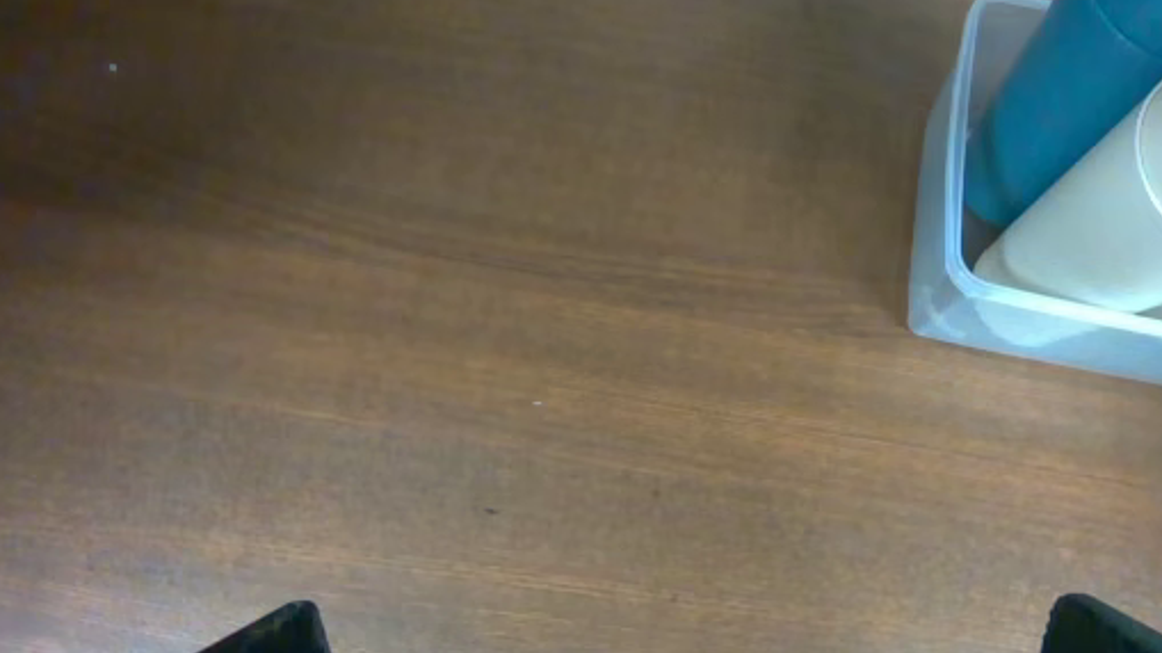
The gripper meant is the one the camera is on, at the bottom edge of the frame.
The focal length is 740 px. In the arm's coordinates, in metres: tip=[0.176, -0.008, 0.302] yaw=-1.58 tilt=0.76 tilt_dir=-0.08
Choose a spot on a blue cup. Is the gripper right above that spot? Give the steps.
Blue cup: pixel (1138, 17)
Where the gripper would land: (653, 615)
Error right in the picture ≈ 0.190 m
Error up in the picture ≈ 0.235 m
Picture right, in the arm's axes = (cos(yaw), sin(yaw)) = (cos(-1.58), sin(-1.58)) = (-0.009, -1.000)
Picture up, in the arm's axes = (-sin(yaw), cos(yaw)) = (1.000, -0.009)
Move = error right × picture right + error up × picture up = 0.190 × (-0.009, -1.000) + 0.235 × (1.000, -0.009) = (0.233, -0.192) m
Target = tip + move = (0.176, -0.008) + (0.233, -0.192) = (0.409, -0.200) m
Length of the move = √(0.233² + (-0.192)²) = 0.302 m
Lined up (within 0.02 m)? 0.302 ≥ 0.02, so no
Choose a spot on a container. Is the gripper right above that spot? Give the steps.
Container: pixel (975, 313)
Where the gripper would land: (653, 615)
Error right in the picture ≈ 0.166 m
Error up in the picture ≈ 0.154 m
Picture right, in the arm's axes = (cos(yaw), sin(yaw)) = (cos(-1.58), sin(-1.58)) = (-0.009, -1.000)
Picture up, in the arm's axes = (-sin(yaw), cos(yaw)) = (1.000, -0.009)
Move = error right × picture right + error up × picture up = 0.166 × (-0.009, -1.000) + 0.154 × (1.000, -0.009) = (0.153, -0.167) m
Target = tip + move = (0.176, -0.008) + (0.153, -0.167) = (0.329, -0.175) m
Length of the move = √(0.153² + (-0.167)²) = 0.226 m
Lined up (within 0.02 m)? 0.226 ≥ 0.02, so no
